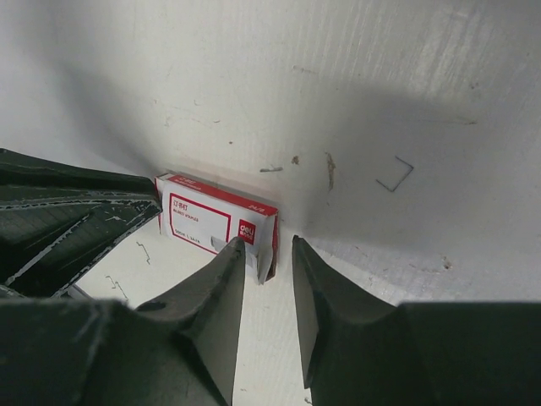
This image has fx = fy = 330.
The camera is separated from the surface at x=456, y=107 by 0.102m.
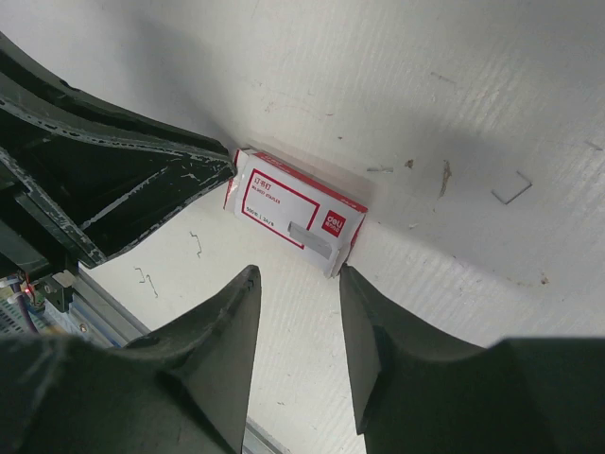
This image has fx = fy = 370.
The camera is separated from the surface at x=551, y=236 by 0.141m.
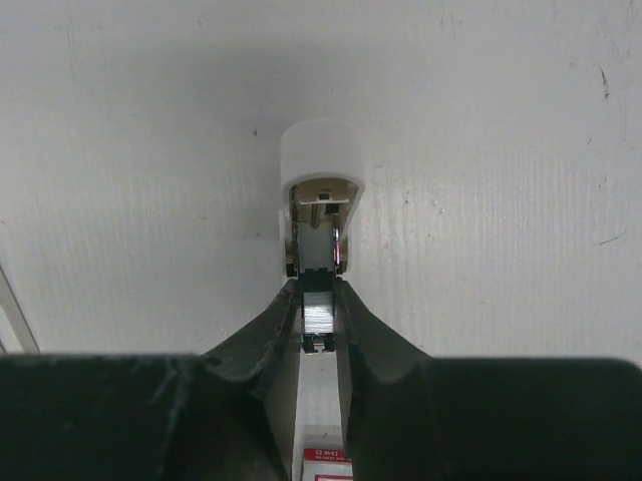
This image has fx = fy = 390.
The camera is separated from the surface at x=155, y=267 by 0.168m.
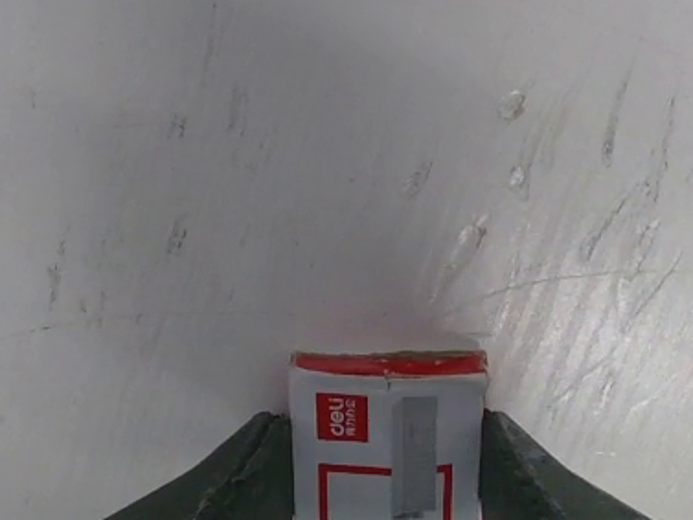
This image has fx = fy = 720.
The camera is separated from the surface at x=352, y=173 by 0.140m.
